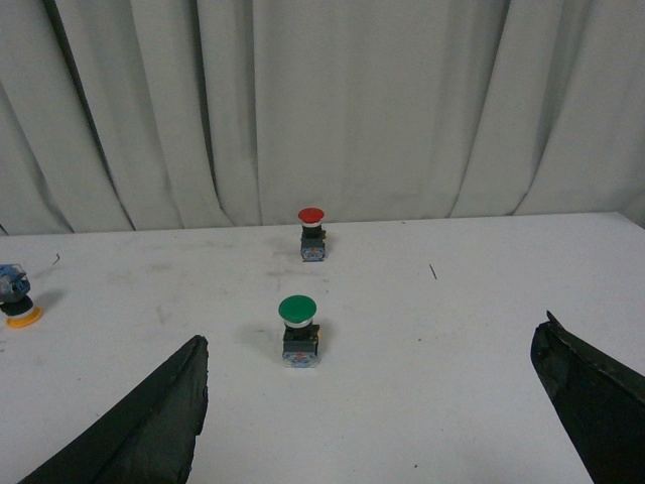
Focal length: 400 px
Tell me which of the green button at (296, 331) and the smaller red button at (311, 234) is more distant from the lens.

The smaller red button.

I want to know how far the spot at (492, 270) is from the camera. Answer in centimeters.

57.8 cm.

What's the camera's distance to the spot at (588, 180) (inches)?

26.3 in.

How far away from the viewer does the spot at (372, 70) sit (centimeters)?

55.9 cm.

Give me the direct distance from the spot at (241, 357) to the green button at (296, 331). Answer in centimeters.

9.0 cm.

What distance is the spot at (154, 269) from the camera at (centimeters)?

60.5 cm.

